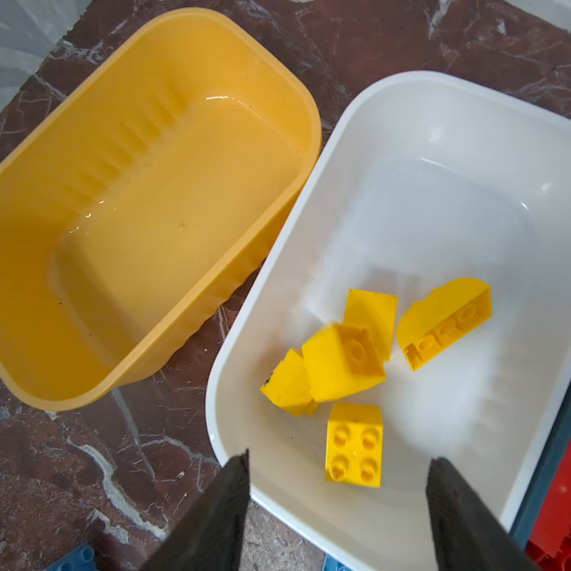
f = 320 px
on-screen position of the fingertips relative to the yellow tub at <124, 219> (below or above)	below
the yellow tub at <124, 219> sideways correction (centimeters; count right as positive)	-17.1
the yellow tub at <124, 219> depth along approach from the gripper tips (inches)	8.1
